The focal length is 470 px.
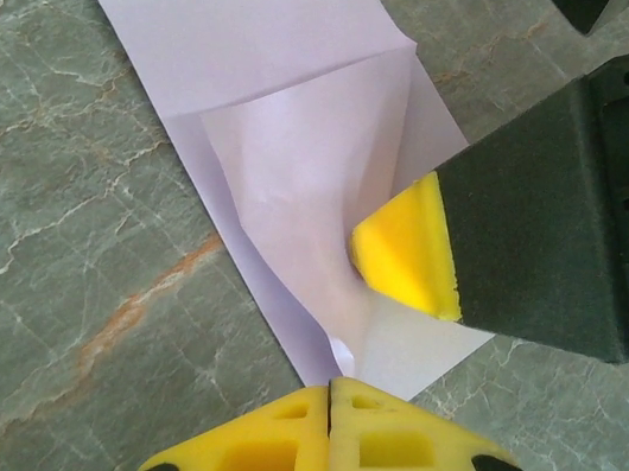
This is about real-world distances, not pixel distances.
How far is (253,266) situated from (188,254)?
18mm

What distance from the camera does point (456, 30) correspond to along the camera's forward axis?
0.187m

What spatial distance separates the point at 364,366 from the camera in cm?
13.3

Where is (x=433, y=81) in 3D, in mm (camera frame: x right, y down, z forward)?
(45, -58, 174)

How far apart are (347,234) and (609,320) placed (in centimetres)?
7.1

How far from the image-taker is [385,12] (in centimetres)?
17.7

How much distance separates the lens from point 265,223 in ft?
0.432

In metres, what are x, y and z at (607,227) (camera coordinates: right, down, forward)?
(0.059, -0.002, 0.091)

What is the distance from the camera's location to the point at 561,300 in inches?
3.69

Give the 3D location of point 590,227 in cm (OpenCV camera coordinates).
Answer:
(5.5, -0.2, 9.1)

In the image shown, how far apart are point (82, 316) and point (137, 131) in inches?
2.07

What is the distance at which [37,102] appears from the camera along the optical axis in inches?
5.00

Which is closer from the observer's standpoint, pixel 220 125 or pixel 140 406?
pixel 140 406

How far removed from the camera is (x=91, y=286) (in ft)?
0.385

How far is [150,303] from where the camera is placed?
120 mm

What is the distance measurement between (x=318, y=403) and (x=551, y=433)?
103 mm

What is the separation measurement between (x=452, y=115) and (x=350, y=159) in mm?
51

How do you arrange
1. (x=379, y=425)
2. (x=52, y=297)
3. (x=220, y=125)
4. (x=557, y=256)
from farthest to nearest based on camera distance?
(x=220, y=125) → (x=52, y=297) → (x=557, y=256) → (x=379, y=425)

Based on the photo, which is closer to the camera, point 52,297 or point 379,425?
point 379,425

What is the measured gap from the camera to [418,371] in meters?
0.137

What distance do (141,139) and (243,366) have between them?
0.069 metres

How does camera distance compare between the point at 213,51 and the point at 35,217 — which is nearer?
the point at 35,217

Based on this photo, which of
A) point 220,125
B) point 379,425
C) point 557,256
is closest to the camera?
point 379,425
